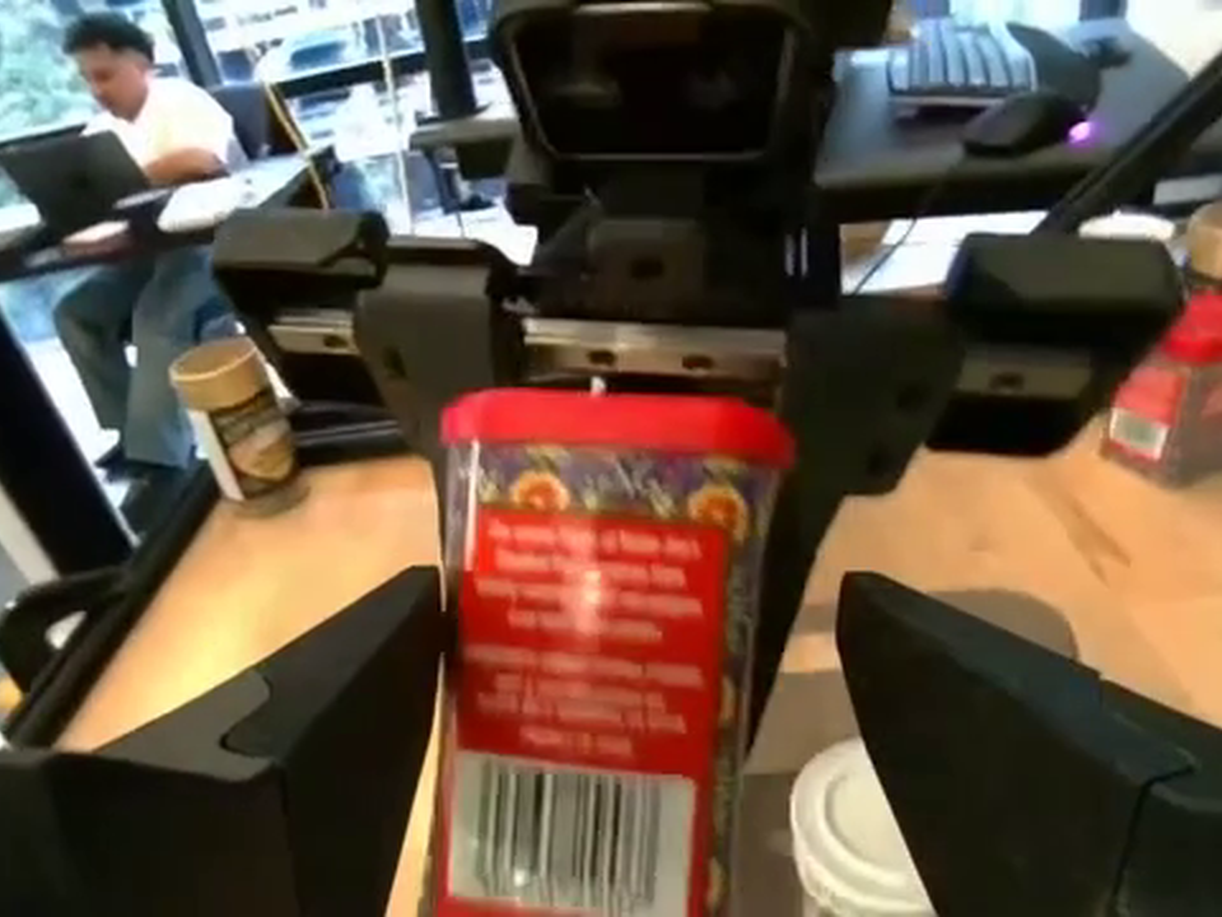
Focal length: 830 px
If depth is the z coordinate along the optical axis, pointing away from the lens, is the depth of the red boxy packet located at (609,487) higher than that of the tan-brown-lidded jar located at (220,373)?
No
Would the tan-brown-lidded jar located at (220,373) have to shift left in the image to move horizontally toward the red lid located at (502,416)?
No
Which horizontal direction in the image must a gripper holding the red lid located at (502,416) go to deliver it to the tan-brown-lidded jar located at (220,373), right or left?
Left
To grab the white-lidded jar located at (854,864), should the gripper move toward the right or left side of the image?
Right
To tow the white-lidded jar located at (854,864) further from the centre of the photo, which side of it should the rope be tied to, left or right?
Right
